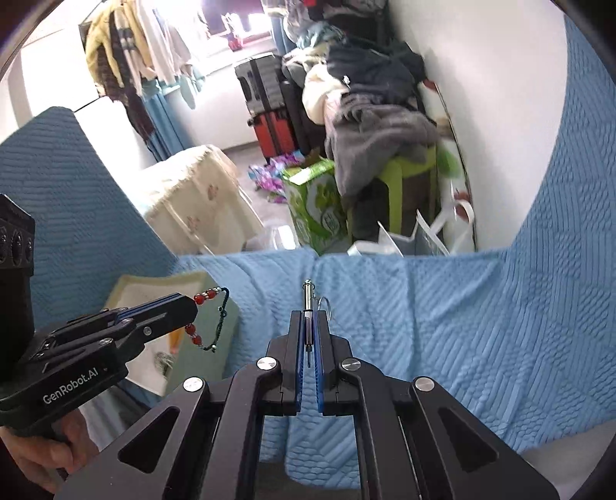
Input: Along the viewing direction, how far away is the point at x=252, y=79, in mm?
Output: 1142
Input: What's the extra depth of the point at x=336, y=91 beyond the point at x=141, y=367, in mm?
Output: 440
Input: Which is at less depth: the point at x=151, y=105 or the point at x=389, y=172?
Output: point at x=389, y=172
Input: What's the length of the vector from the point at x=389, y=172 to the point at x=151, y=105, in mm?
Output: 2333
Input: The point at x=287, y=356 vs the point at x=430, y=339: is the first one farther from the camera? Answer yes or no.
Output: No
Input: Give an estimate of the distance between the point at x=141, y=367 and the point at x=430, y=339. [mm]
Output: 500
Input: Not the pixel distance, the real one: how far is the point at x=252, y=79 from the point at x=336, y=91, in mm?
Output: 731
